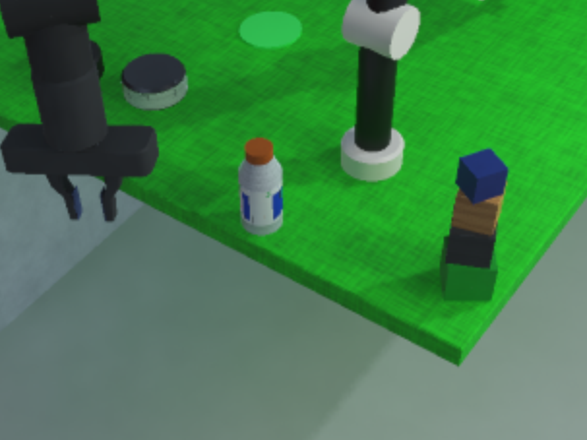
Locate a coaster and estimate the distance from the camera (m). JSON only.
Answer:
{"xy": [270, 30], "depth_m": 1.349}

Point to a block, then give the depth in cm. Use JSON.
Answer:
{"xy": [481, 175], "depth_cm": 89.3}

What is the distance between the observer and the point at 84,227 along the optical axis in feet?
7.021

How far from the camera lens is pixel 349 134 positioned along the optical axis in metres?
1.139

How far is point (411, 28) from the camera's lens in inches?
39.97

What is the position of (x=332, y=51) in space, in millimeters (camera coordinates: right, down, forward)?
(50, -227, 1317)

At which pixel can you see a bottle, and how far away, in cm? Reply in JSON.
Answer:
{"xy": [260, 188], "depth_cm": 102.3}

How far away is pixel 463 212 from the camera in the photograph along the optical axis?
0.933 metres

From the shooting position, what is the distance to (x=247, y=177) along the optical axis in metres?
1.021

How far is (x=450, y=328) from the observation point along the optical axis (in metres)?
0.978

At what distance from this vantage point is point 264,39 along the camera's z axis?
1333 mm

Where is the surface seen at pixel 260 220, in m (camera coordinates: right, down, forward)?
(-0.037, 0.000, 1.056)

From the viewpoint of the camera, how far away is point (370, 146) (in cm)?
111.0

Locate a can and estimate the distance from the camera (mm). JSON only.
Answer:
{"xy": [154, 82], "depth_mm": 1219}
